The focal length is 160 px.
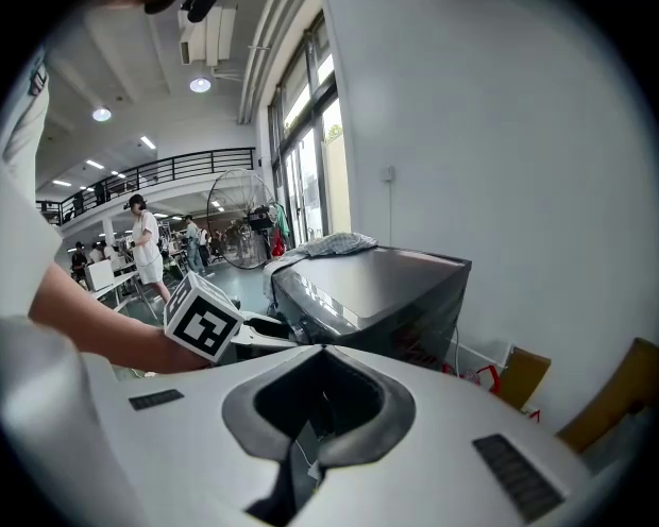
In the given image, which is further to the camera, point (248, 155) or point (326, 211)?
point (248, 155)

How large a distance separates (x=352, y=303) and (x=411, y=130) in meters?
0.964

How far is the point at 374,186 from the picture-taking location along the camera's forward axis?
0.999 meters

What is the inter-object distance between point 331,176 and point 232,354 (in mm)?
2186

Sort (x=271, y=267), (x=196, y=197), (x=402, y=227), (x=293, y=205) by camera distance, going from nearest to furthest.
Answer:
(x=271, y=267), (x=402, y=227), (x=293, y=205), (x=196, y=197)

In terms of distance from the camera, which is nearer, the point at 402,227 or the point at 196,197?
the point at 402,227

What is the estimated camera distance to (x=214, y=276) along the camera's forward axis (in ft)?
10.782

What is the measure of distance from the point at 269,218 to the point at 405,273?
983 mm

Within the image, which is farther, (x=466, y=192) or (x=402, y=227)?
(x=402, y=227)

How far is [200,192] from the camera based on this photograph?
3881 mm

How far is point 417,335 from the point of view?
29.5cm

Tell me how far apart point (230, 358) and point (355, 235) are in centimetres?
65.8

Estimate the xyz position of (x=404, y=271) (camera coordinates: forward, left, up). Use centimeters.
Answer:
(39.2, -19.4, -2.0)

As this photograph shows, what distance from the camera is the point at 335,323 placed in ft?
0.735

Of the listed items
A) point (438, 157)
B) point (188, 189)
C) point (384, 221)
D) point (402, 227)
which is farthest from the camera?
point (188, 189)

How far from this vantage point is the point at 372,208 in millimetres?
1065

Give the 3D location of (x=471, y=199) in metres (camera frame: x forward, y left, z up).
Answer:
(0.537, -0.615, 0.281)

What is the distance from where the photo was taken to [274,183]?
3965 mm

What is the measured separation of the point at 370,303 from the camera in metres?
0.266

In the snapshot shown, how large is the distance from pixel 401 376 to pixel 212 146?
622.6 cm

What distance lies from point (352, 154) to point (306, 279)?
1119 millimetres

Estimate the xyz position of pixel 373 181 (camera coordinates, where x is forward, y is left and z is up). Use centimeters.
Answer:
(99.4, -29.7, 55.5)

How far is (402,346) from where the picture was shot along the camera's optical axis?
27.3 cm
